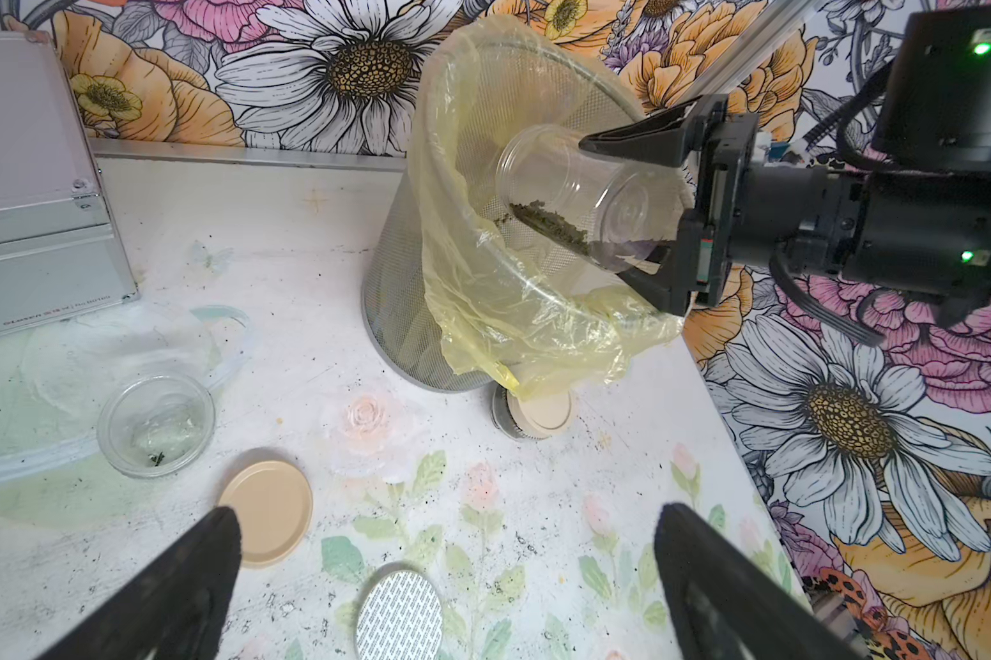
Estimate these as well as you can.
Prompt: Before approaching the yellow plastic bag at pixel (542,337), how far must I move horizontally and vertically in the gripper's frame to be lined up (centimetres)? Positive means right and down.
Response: [+5.8, +6.8]

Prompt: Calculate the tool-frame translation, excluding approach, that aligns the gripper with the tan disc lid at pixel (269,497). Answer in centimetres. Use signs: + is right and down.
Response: [-16.7, +24.5]

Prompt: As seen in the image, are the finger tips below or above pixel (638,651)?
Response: above

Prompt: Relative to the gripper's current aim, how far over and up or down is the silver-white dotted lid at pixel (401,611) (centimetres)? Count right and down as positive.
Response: [-4.8, +33.7]

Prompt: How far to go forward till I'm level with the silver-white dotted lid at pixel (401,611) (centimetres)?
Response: 16.4

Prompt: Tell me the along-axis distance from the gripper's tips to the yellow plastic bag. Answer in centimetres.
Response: 17.9

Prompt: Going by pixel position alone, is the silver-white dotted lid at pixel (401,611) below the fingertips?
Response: yes

